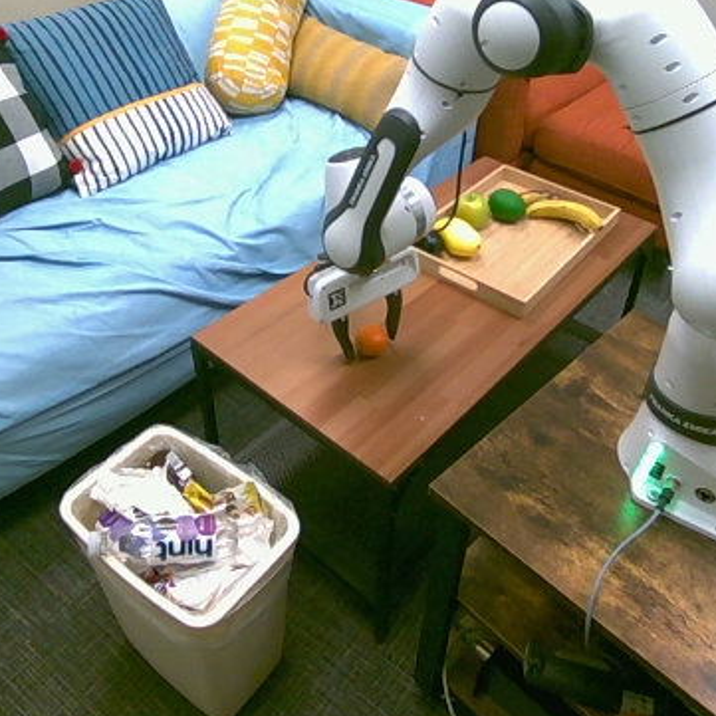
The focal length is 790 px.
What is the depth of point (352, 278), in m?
1.218
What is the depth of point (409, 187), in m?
1.107
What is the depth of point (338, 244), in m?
1.056
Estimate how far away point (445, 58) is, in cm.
91.1
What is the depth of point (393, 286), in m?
1.273
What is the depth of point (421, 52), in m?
0.946
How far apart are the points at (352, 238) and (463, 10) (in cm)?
32.4
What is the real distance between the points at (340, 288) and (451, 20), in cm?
47.3
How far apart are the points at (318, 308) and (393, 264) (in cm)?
14.8
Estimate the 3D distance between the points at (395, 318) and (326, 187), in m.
0.279
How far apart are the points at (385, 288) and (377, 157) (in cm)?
33.6
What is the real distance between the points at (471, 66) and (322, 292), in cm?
43.9
